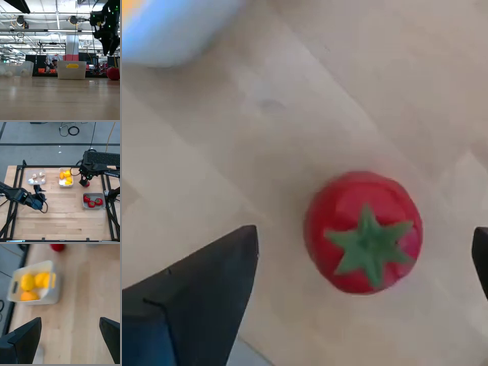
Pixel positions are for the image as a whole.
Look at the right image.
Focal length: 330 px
So if I just push forward from here, do I pass within 10 mm of the red tomato at pixel (363,233)? Format: JSON
=> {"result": false}
tcp to the red tomato at pixel (363,233) along the approach axis, how far
In mm, please. Format: JSON
=> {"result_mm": 48}
